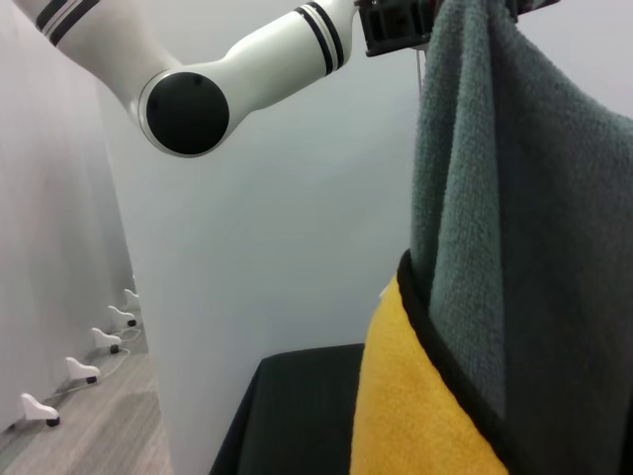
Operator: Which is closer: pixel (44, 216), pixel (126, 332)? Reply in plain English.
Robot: Between pixel (44, 216) and pixel (126, 332), the one that comes first in depth is pixel (44, 216).
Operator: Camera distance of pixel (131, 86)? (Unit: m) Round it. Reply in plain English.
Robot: The camera sees pixel (131, 86) at a depth of 0.4 metres.
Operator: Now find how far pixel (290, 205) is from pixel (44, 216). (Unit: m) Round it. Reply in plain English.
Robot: The distance separating pixel (44, 216) and pixel (290, 205) is roughly 2.7 metres.
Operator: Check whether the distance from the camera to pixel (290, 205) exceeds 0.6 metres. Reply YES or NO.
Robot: YES.
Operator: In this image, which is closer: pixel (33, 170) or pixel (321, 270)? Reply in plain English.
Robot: Depth-wise, of pixel (33, 170) and pixel (321, 270), the nearer is pixel (321, 270).
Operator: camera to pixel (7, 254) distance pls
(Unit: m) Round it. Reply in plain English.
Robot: The photo places pixel (7, 254) at a depth of 2.8 metres.
